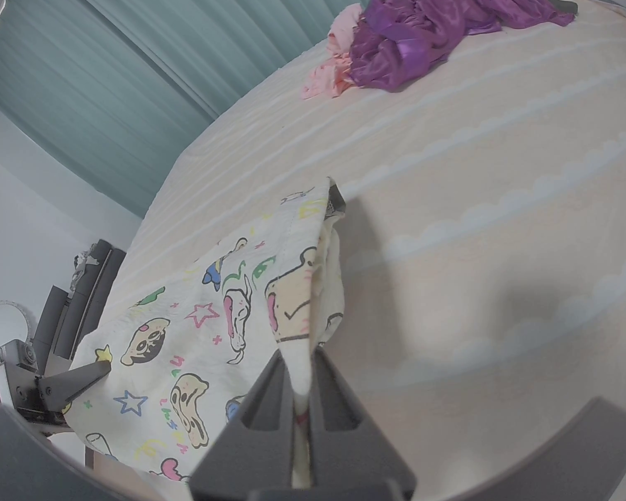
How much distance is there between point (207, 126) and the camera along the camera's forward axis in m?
1.366

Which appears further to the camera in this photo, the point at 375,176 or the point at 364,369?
the point at 375,176

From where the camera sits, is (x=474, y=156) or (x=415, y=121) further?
(x=415, y=121)

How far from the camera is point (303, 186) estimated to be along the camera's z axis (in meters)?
0.233

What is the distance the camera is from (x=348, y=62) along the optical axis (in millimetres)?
292

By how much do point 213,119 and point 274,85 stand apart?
0.966m

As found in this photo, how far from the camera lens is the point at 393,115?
0.684 ft

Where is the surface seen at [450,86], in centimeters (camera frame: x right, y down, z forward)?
(16.0, -18.0, 18.0)

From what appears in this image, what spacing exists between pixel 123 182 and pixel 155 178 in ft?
1.306

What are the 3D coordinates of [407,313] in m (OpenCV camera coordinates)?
(0.056, 0.037, 0.120)

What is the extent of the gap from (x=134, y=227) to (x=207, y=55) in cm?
191.9

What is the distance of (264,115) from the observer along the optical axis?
19.02 inches

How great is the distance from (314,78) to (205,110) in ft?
4.342

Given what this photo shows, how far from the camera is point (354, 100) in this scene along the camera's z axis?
0.273 metres

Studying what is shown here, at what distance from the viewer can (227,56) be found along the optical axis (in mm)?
980

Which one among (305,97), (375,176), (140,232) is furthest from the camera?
(140,232)

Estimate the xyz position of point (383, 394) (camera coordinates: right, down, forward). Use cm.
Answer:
(4.0, 7.9, 10.4)

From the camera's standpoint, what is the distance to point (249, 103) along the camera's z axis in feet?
2.298

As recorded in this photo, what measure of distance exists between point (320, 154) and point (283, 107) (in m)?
0.294

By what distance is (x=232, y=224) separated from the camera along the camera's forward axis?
284 millimetres

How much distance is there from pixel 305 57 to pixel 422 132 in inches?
33.32

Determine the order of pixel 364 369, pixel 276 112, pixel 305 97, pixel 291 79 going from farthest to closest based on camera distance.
pixel 291 79 → pixel 276 112 → pixel 305 97 → pixel 364 369

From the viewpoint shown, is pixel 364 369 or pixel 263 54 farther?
pixel 263 54
